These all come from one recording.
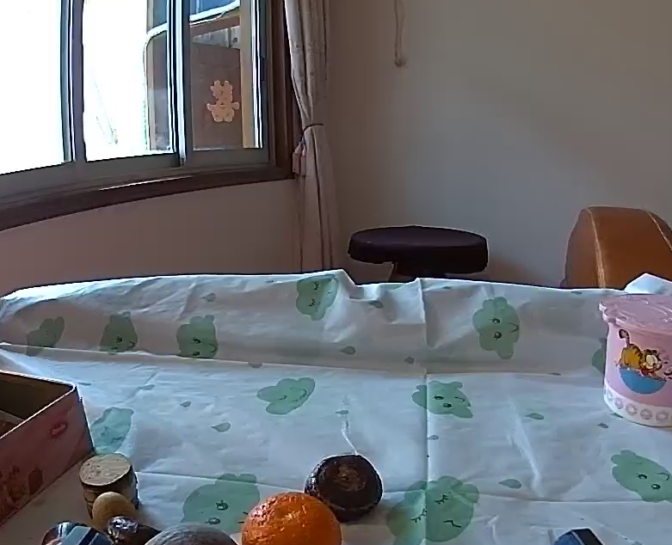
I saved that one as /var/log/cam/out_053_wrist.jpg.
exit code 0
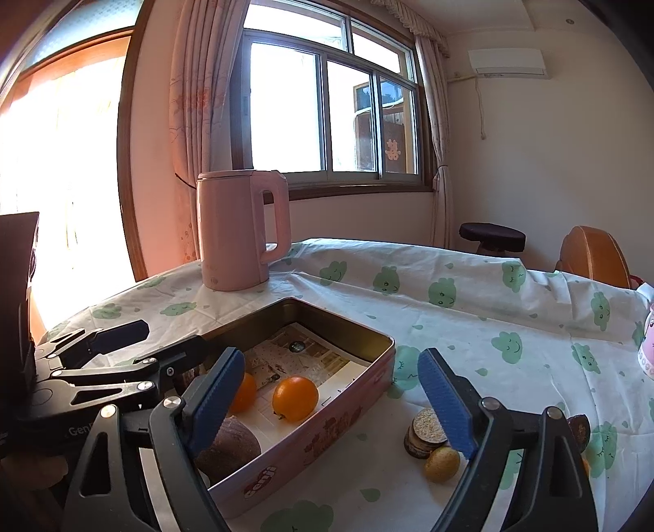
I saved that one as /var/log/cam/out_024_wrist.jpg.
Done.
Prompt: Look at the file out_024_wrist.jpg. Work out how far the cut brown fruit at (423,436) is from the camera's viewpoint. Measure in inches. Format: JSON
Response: {"value_in": 5.4}

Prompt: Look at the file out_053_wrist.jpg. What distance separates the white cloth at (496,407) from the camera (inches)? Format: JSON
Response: {"value_in": 15.3}

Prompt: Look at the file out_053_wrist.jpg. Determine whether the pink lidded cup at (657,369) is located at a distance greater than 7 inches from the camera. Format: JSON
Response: {"value": true}

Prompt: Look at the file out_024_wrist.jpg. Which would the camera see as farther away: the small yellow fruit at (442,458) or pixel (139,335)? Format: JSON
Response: {"value": "pixel (139,335)"}

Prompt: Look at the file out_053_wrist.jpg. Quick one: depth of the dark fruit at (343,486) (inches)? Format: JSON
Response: {"value_in": 10.4}

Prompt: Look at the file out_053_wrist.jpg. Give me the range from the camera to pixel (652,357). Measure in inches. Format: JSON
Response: {"value_in": 13.4}

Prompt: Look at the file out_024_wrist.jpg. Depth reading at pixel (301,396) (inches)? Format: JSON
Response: {"value_in": 7.0}

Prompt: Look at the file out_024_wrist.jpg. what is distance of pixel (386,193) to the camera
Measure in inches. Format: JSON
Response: {"value_in": 68.9}

